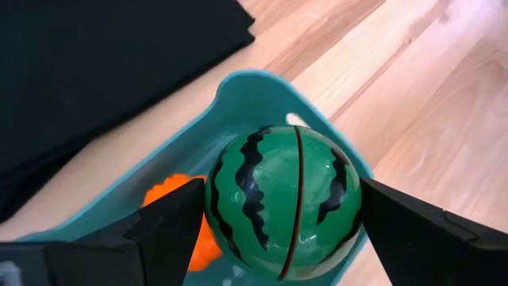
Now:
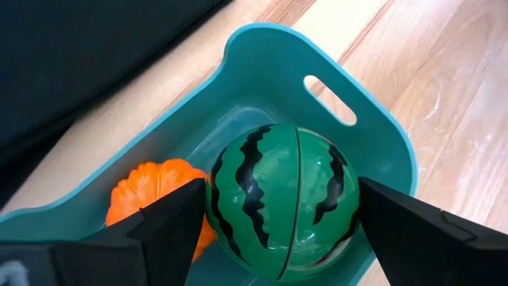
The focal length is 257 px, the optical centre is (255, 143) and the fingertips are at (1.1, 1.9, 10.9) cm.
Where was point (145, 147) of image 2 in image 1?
[151, 167]
